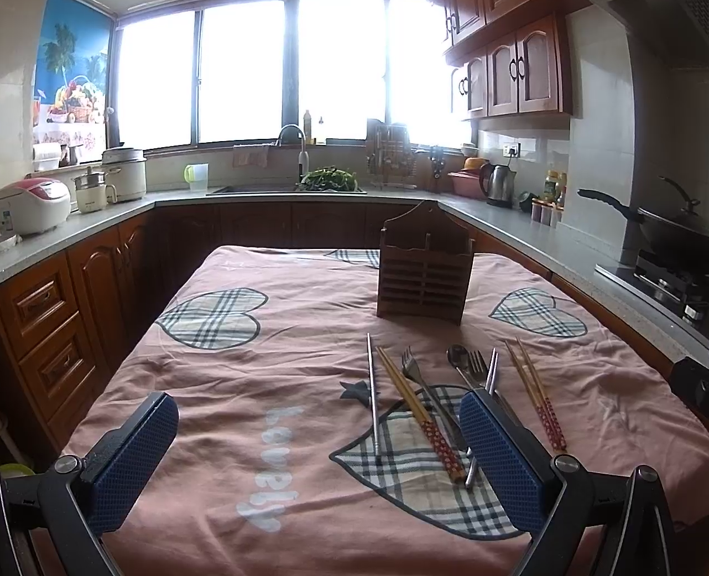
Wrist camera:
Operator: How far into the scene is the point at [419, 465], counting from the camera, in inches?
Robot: 10.9 inches
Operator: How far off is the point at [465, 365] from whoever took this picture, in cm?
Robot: 42.4 centimeters
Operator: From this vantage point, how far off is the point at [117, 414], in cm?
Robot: 28.2 centimeters
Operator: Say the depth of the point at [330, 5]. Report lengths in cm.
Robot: 179.6 centimeters
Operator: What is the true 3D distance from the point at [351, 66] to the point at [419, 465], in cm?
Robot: 240.4 centimeters
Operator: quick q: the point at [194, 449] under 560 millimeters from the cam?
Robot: yes
